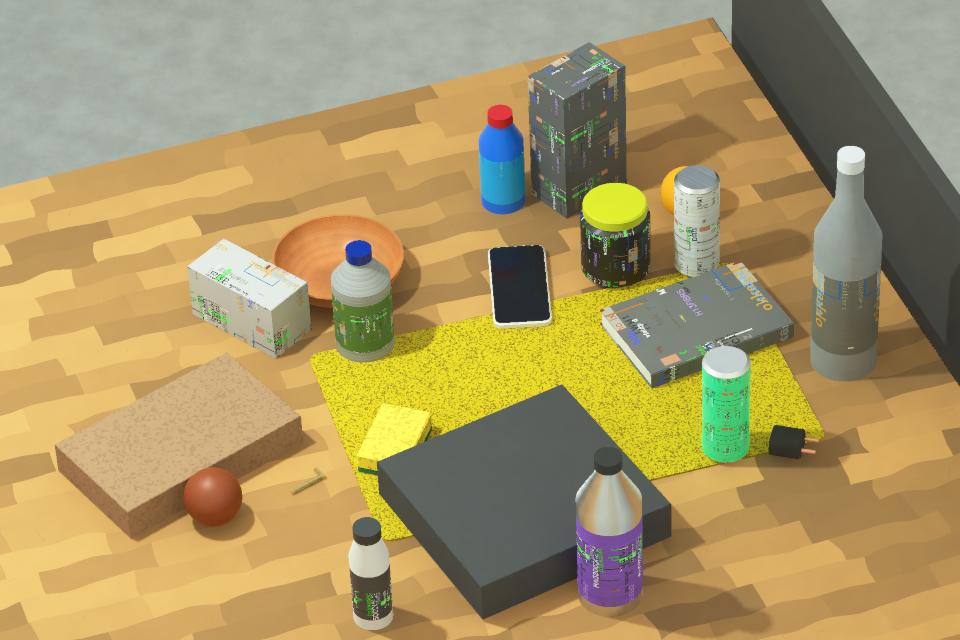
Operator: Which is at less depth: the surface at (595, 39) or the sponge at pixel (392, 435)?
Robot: sponge at pixel (392, 435)
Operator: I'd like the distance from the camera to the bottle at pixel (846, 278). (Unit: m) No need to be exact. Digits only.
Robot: 4.2
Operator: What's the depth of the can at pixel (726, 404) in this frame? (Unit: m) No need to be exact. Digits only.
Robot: 4.1
